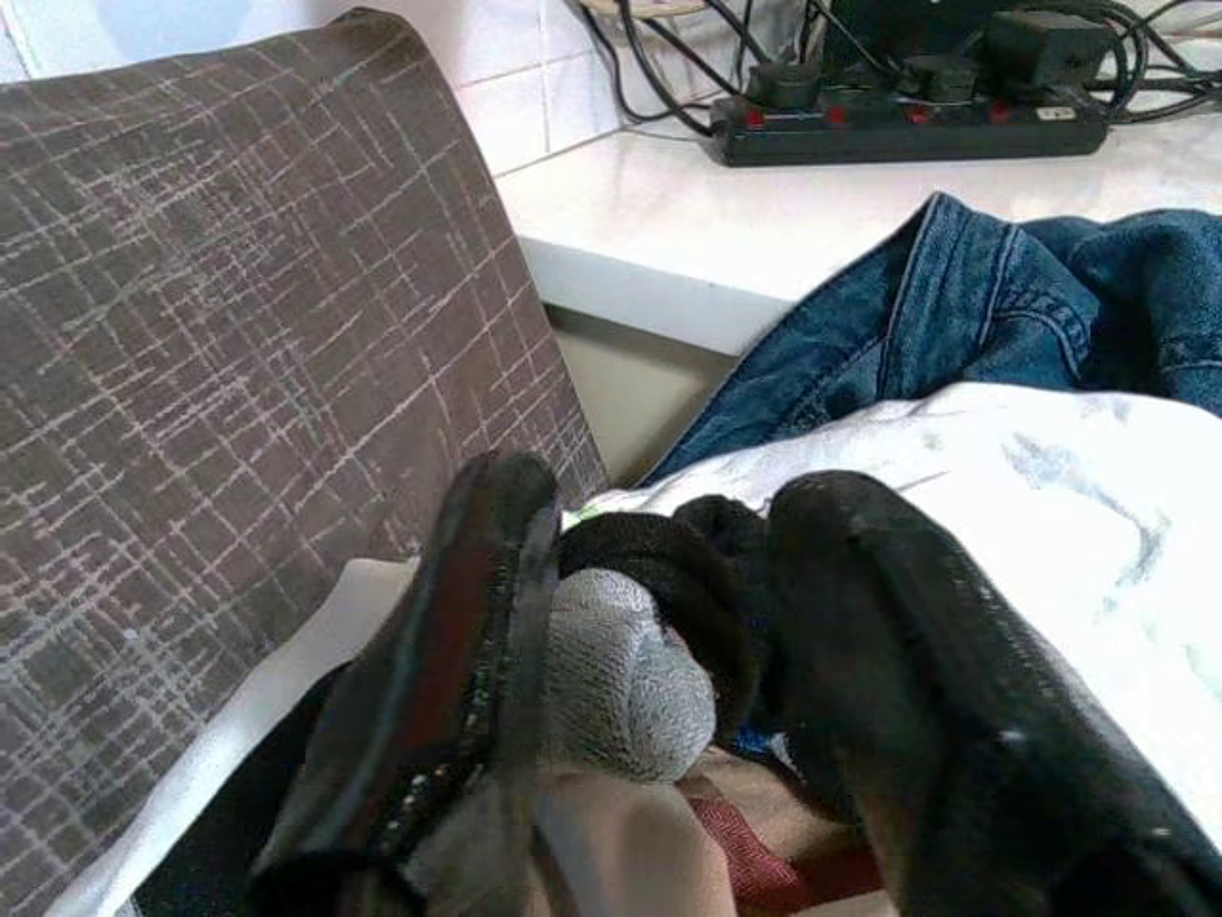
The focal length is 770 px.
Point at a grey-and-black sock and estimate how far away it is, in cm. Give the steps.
Position in the image: (621, 667)
Edges: (624, 777), (640, 584)
Apparent size = sqrt((640 - 624)^2 + (777 - 584)^2) = 194 px
Real size ≈ 2.5 cm
Distance from the camera = focal length * real size / apparent size = 770 * 2.5 / 194 = 9.9 cm
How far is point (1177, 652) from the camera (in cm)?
15.9
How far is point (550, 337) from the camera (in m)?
0.38
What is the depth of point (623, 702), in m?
0.09
